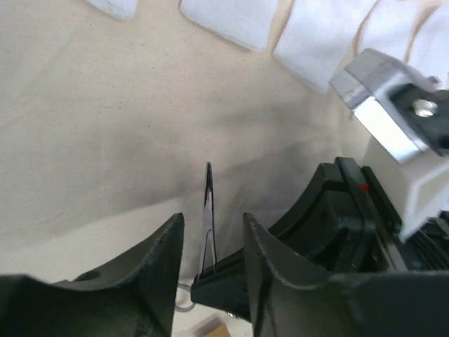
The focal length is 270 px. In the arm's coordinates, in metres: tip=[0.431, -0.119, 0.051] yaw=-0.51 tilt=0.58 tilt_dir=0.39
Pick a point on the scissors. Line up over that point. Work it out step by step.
Scissors: pixel (208, 207)
Where the gripper would land: (198, 192)
Error right in the picture ≈ 0.006 m
Error up in the picture ≈ -0.013 m
Picture right, in the arm's axes = (cos(yaw), sin(yaw)) = (cos(-0.51), sin(-0.51)) = (0.873, -0.488)
Picture up, in the arm's axes = (-sin(yaw), cos(yaw)) = (0.488, 0.873)
Move = error right * picture right + error up * picture up = 0.006 * (0.873, -0.488) + (-0.013) * (0.488, 0.873) = (-0.001, -0.014) m
Goal = tip + move = (0.431, -0.119) + (-0.001, -0.014) = (0.430, -0.133) m
Distance to move = sqrt((-0.001)^2 + (-0.014)^2) = 0.014 m
Lined up already (within 0.02 m)? 0.014 < 0.02, so yes
